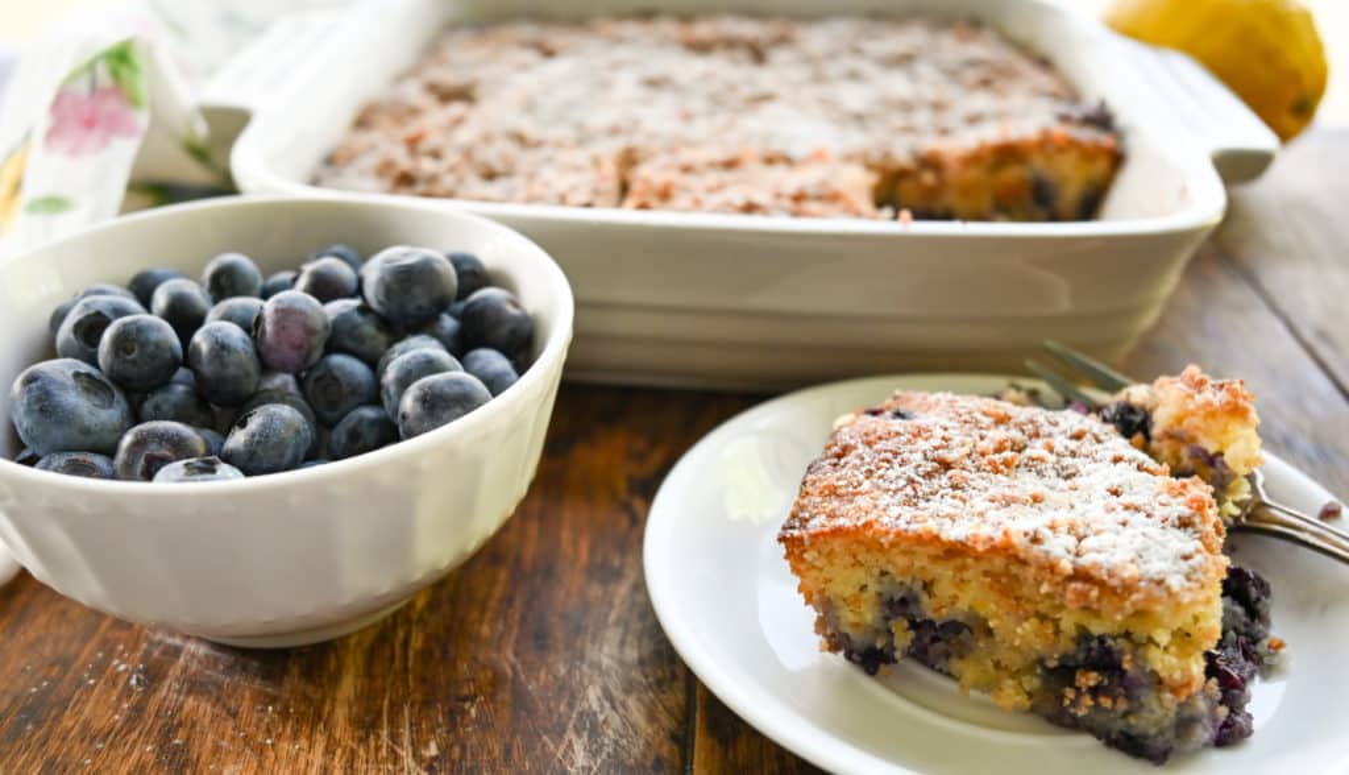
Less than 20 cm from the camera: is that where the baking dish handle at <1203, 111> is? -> no
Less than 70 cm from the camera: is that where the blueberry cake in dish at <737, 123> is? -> yes
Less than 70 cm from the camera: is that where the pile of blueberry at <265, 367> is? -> yes
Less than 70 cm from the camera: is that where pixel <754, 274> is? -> yes
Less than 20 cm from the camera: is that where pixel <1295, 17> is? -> no
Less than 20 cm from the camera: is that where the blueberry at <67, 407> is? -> no
